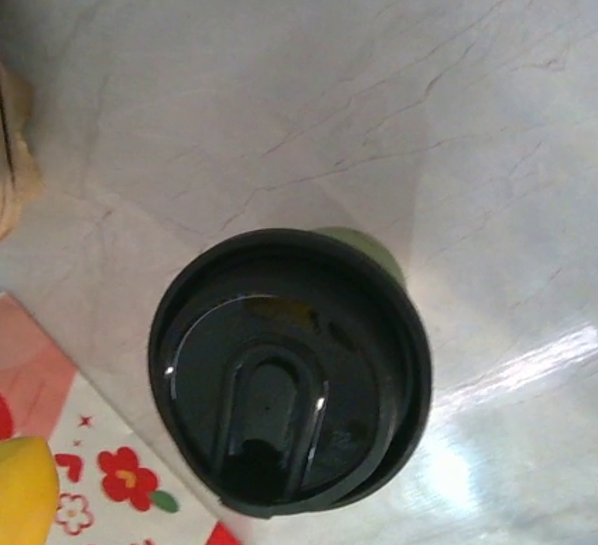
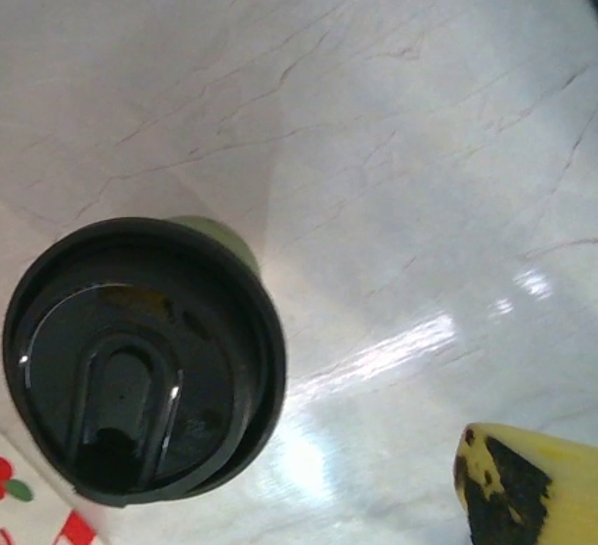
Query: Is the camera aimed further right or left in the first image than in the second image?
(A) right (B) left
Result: B
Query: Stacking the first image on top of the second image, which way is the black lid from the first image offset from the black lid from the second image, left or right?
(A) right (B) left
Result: A
